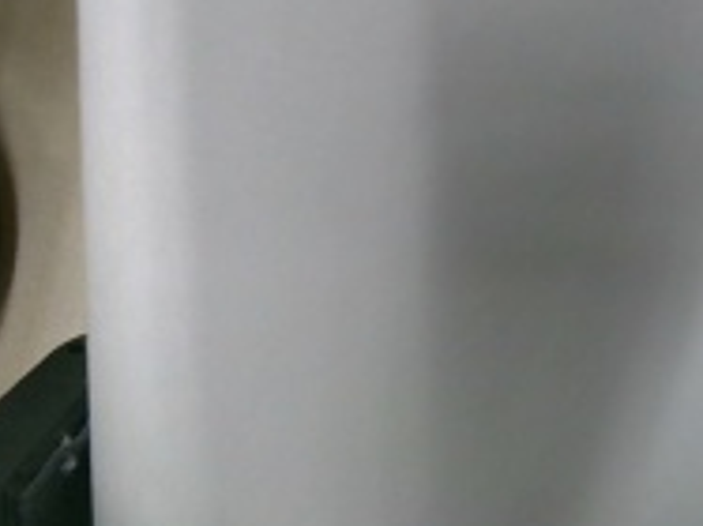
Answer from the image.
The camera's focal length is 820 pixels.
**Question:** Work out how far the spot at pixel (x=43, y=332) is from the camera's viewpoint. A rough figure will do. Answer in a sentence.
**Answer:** Along the camera's viewing axis, the spot at pixel (x=43, y=332) is 171 millimeters out.

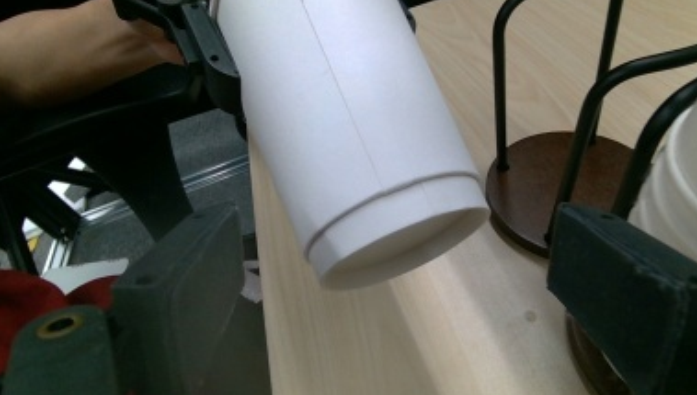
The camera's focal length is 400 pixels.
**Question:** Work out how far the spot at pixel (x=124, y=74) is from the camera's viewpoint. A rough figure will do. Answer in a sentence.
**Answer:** Along the camera's viewing axis, the spot at pixel (x=124, y=74) is 356 millimeters out.

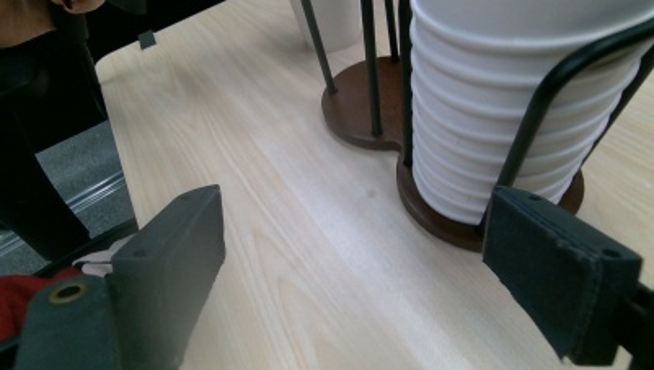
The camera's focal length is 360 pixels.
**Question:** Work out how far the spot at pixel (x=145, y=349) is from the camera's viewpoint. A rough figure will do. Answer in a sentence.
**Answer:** Along the camera's viewing axis, the spot at pixel (x=145, y=349) is 64 millimeters out.

